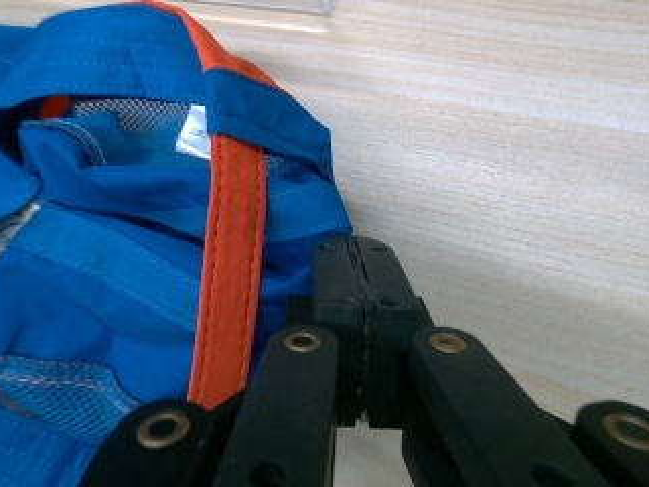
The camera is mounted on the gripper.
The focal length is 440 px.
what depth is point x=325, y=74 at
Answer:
Around 17.1 cm.
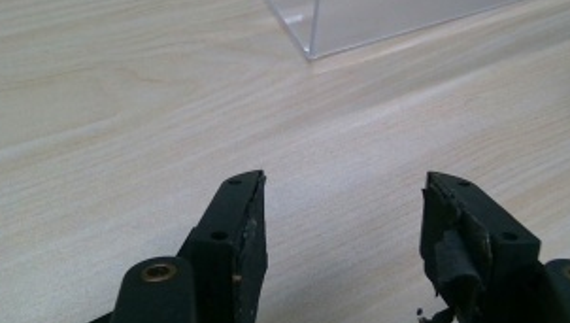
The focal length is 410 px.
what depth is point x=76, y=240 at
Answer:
Around 13.4 cm.
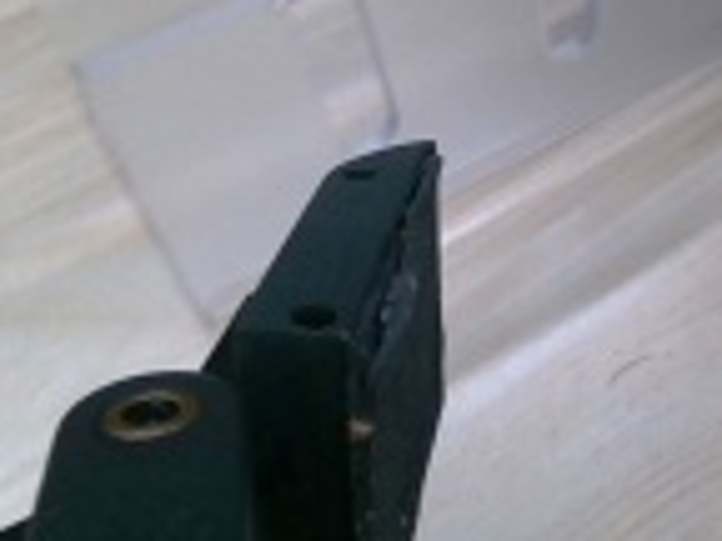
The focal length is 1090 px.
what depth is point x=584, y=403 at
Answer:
Around 18.2 cm.
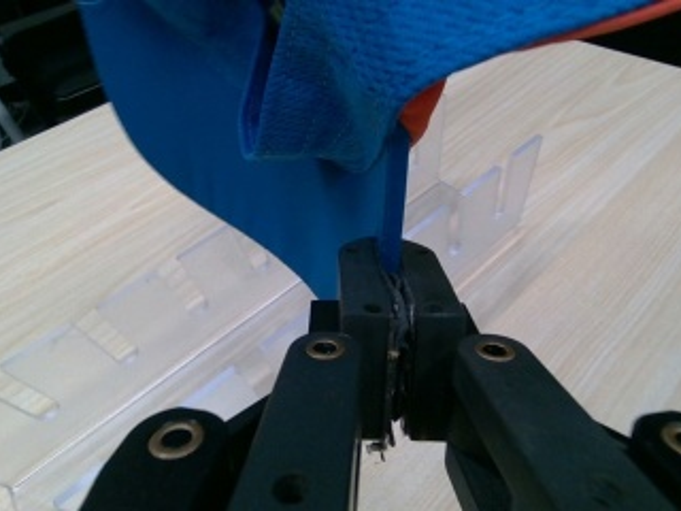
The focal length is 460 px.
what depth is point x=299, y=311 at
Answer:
Around 25.7 cm.
